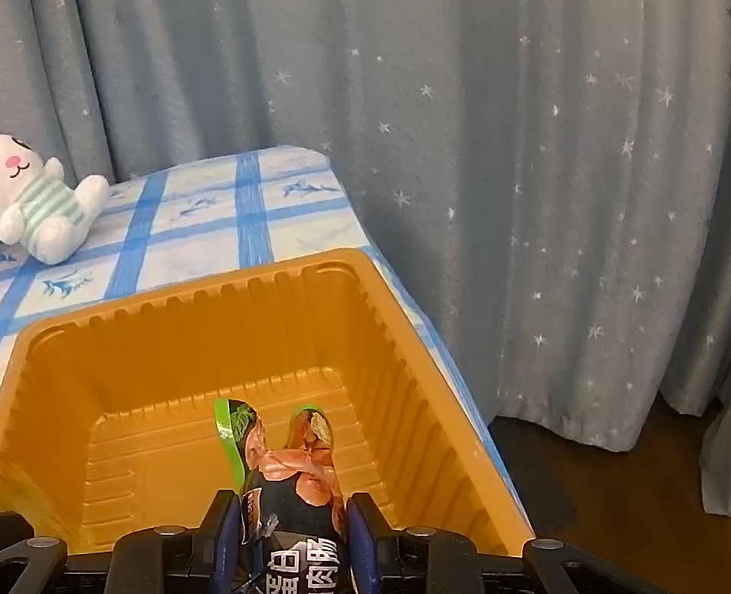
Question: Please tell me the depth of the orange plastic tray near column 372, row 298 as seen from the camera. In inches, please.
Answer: 11.8 in

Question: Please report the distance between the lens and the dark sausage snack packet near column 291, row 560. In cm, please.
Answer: 11.3 cm

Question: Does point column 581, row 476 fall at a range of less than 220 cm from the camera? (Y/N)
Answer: Y

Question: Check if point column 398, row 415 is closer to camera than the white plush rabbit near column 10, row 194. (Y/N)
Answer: Y

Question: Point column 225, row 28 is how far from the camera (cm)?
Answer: 69.4 cm

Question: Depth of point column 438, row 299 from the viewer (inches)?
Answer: 36.9 in

